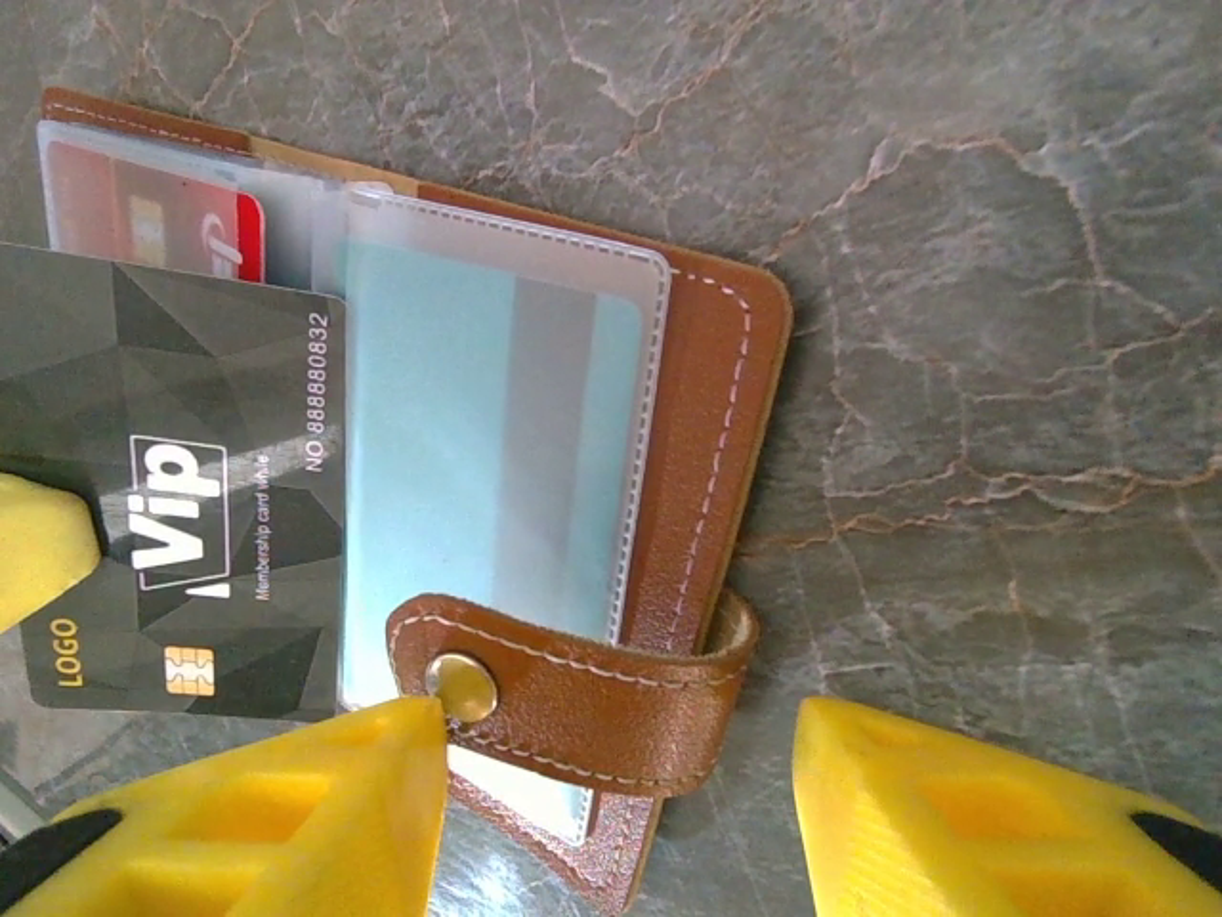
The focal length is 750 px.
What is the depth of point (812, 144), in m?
0.082
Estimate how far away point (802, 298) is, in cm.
8.6
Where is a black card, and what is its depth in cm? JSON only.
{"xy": [176, 400], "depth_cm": 11.7}
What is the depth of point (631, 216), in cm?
9.5
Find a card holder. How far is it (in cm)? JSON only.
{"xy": [728, 316], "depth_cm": 8.1}
